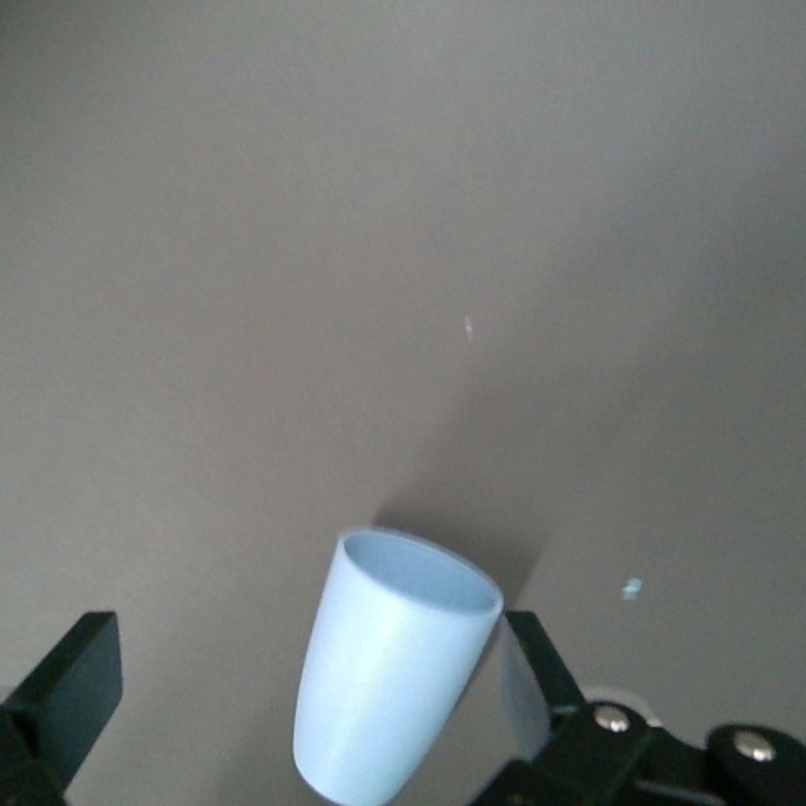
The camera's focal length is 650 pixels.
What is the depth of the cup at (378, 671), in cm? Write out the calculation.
Physical size ≈ 6.6 cm
Endpoints: (309, 645), (458, 702)
Size in the image = √((458 - 309)² + (702 - 645)²) = 160 px
Depth = focal length · physical size / size in the image = 650 · 6.6 / 160 = 26.8 cm
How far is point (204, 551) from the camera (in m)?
0.333
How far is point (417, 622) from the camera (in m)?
0.248
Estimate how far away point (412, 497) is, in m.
0.327
